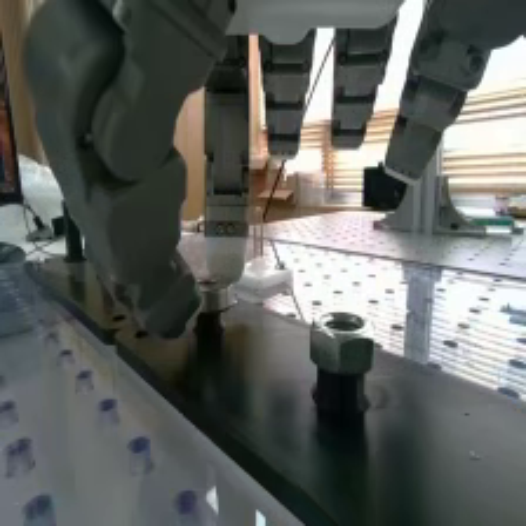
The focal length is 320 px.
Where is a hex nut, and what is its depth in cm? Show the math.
Pixel: (341, 344)
Endpoints: (311, 344), (372, 344)
Apparent size = 372 - 311 = 61 px
Real size ≈ 1.8 cm
Distance from the camera = focal length · real size / apparent size = 320 · 1.8 / 61 = 9.4 cm
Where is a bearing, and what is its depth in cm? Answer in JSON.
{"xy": [214, 299], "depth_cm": 13.9}
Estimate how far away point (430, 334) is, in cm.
15.6
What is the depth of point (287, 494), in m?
0.074
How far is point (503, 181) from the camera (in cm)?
205.1
